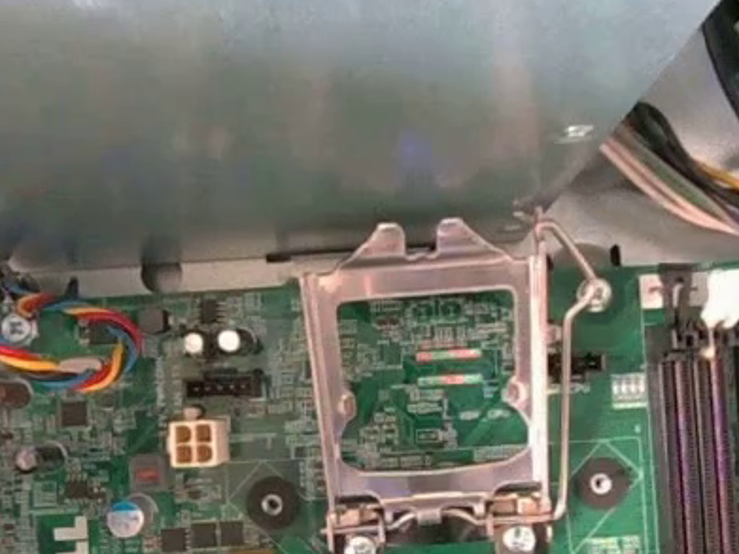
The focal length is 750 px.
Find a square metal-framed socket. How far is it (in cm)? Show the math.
Location: (371, 502)
Edges: (314, 391), (546, 369)
Apparent size = sqrt((546 - 314)**2 + (391 - 369)**2) = 233 px
Actual size ~ 4.8 cm
Distance = focal length * actual size / apparent size = 750 * 4.8 / 233 = 15.5 cm
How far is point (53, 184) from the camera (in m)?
0.115
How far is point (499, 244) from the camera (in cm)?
18.5
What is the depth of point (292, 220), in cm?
14.7
